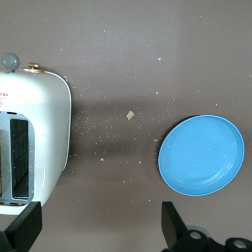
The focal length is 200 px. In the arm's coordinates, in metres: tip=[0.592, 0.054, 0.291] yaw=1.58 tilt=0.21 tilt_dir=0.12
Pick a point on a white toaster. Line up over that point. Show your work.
White toaster: pixel (45, 121)
Where the gripper would land: (107, 117)
Gap right in the image ≈ -0.084 m
Gap up in the image ≈ 0.035 m
Image right, in the arm's axes = (cos(yaw), sin(yaw)) = (cos(1.58), sin(1.58)) = (-0.009, 1.000)
Image up, in the arm's axes = (-sin(yaw), cos(yaw)) = (-1.000, -0.009)
Move = gap right × image right + gap up × image up = -0.084 × (-0.009, 1.000) + 0.035 × (-1.000, -0.009) = (-0.034, -0.084) m
New position = tip + move = (0.592, 0.054) + (-0.034, -0.084) = (0.558, -0.030) m
Distance to move = √((-0.034)² + (-0.084)²) = 0.091 m
Lined up before moving (within 0.02 m)? 0.091 ≥ 0.02, so no
